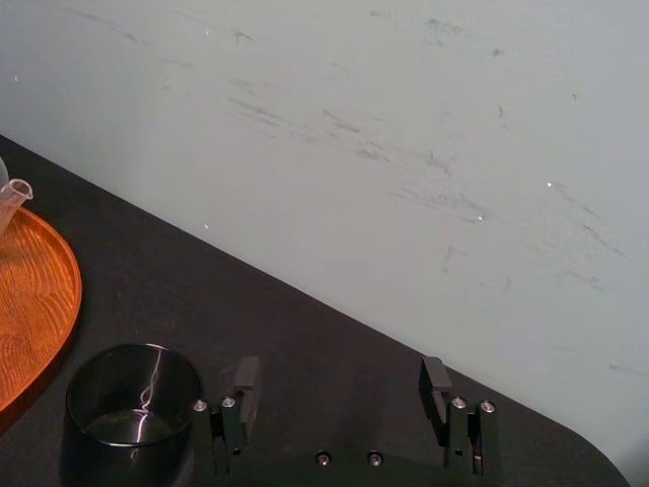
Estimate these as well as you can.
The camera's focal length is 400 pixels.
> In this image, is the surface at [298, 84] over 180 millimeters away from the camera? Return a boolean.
True
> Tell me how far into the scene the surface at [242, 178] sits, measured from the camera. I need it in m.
0.439 meters.
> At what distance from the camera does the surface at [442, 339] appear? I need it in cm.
43.5 centimeters.
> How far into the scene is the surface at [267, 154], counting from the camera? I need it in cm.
42.1 centimeters.
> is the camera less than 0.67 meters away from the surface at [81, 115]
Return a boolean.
True
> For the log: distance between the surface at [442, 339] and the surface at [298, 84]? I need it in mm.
304 millimeters.
